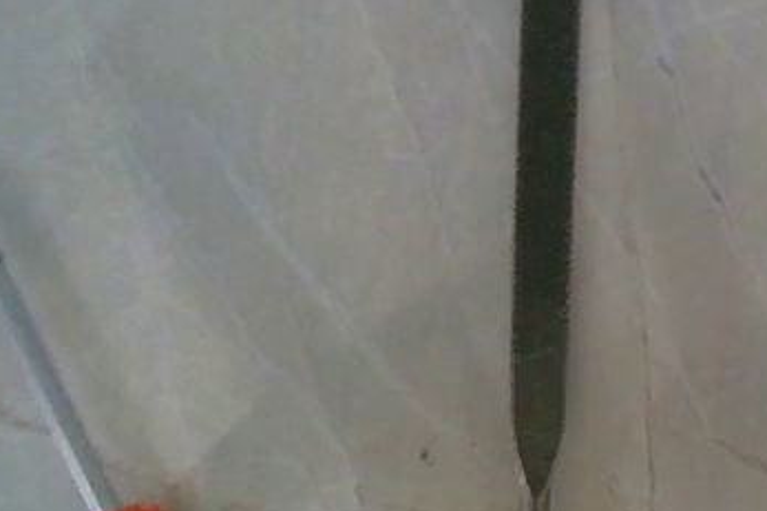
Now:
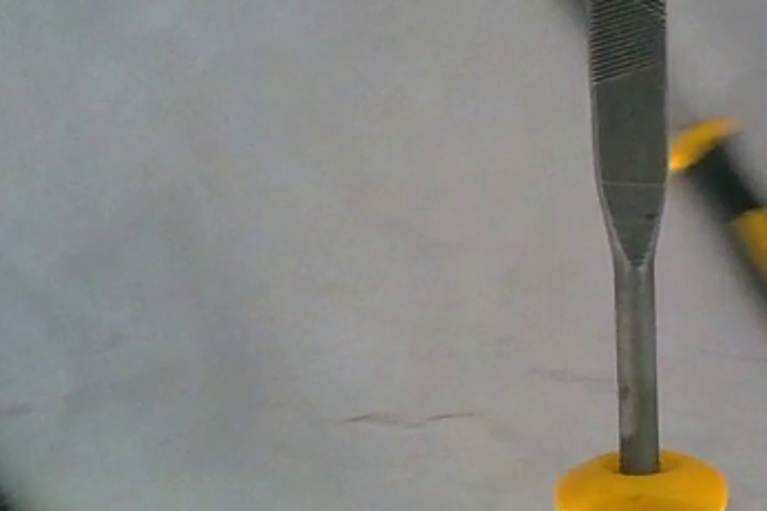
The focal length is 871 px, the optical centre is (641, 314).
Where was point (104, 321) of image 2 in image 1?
[419, 425]
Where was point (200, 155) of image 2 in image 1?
[621, 202]
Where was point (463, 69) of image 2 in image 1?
out of view
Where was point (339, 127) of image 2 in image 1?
out of view
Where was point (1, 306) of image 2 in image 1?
[281, 363]
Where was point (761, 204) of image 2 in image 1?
out of view
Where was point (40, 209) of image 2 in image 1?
[366, 230]
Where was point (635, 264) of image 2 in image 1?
moved
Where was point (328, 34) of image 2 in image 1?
out of view
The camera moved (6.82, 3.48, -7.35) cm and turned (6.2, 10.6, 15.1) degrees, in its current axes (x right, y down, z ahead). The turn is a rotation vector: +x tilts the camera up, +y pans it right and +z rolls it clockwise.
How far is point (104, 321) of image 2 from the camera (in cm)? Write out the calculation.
Match in image 1: (419, 425)
Lens distortion: small
Without the rotation = (419, 425) rotated by (-6.2, -10.6, -15.1) degrees = (285, 614)
Parallax in y = 614 - 321 = 293 px
Pixels from centre = 614 - 314 = 300 px
Depth = (focal length × move down - pixels from centre × move ahead) / parallax = (871 × 3.48 - 300 × (-7.35)) / 293 = (3031.08 - (-2205)) / 293 = 5236.08 / 293 = 17.9 cm
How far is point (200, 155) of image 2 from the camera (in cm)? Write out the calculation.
Match in image 1: (621, 202)
Lens distortion: small
Without the rotation = (621, 202) rotated by (-6.2, -10.6, -15.1) degrees = (443, 325)
Parallax in x = 443 - 200 = 243 px
Pixels from centre = 443 - 641 = -198 px
Depth = (focal length × move right - pixels from centre × move ahead) / parallax = (871 × 6.82 - (-198) × (-7.35)) / 243 = (5940.22 - 1455.3) / 243 = 4484.92 / 243 = 18.5 cm
